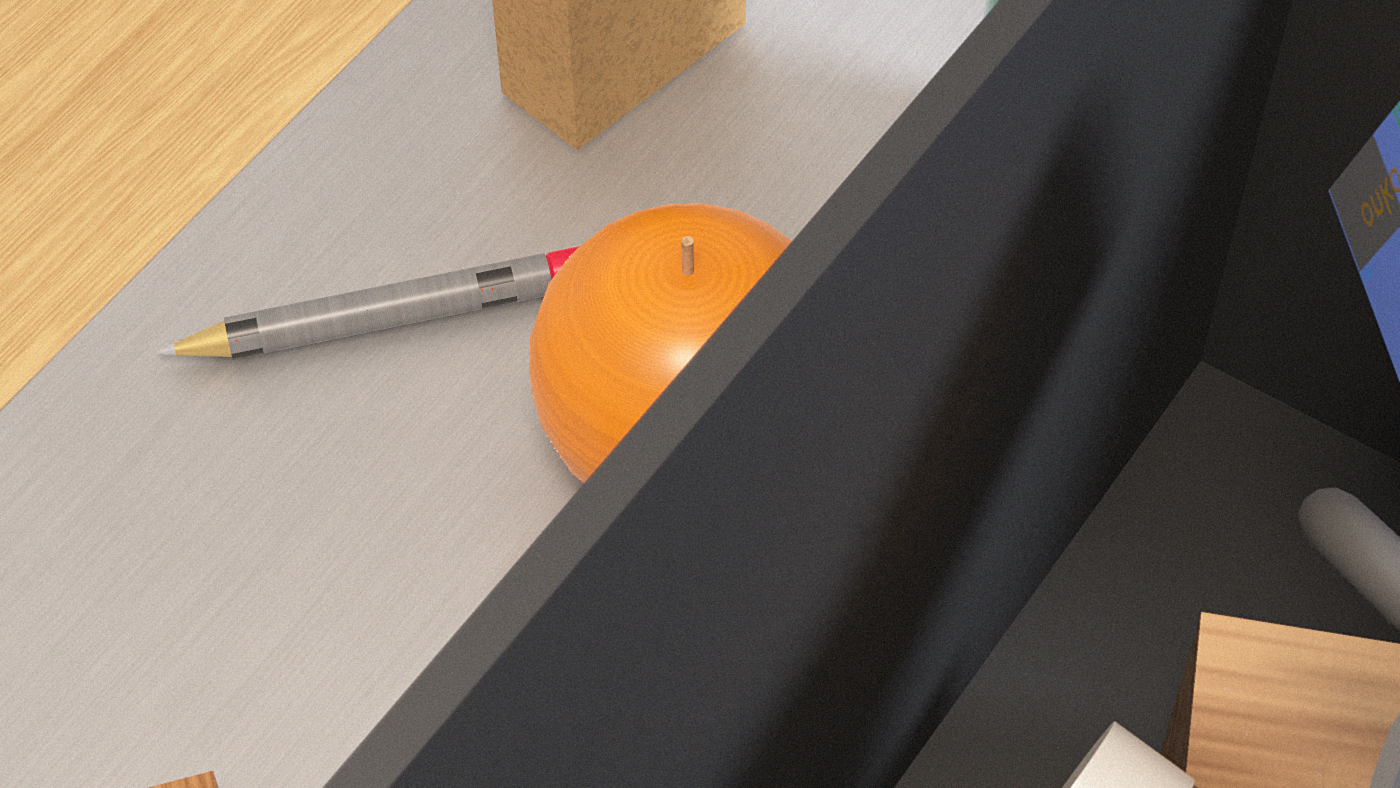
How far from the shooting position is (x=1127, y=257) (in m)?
0.498

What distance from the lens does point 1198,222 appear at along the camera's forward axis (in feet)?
1.763

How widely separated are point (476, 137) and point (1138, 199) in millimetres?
224

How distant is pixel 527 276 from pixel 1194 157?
17.9 centimetres

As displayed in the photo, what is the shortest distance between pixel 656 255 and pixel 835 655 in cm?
12.8

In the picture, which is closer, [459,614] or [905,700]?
[905,700]

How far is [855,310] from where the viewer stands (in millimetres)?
371

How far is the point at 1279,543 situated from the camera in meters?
0.582

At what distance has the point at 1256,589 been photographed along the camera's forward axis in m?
0.575

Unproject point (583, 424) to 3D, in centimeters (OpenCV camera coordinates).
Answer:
(-2.5, 0.6, 55.1)

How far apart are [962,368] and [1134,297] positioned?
3.79 inches

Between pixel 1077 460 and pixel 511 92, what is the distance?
19.4 centimetres

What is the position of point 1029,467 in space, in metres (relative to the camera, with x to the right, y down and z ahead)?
(0.065, 0.015, 0.512)

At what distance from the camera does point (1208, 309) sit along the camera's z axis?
59.0 cm

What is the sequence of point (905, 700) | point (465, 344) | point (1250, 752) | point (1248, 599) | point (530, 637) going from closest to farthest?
point (530, 637) < point (1250, 752) < point (905, 700) < point (1248, 599) < point (465, 344)

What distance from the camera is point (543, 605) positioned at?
0.321 metres

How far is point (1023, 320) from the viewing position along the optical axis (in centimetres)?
45.4

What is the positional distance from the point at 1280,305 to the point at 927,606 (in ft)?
0.446

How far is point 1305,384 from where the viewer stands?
0.595m

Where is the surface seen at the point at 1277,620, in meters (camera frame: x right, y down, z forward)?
(0.127, 0.050, 0.570)

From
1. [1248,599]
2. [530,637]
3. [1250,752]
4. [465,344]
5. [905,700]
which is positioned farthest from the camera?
[465,344]

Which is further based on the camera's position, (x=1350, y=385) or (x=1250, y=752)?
(x=1350, y=385)
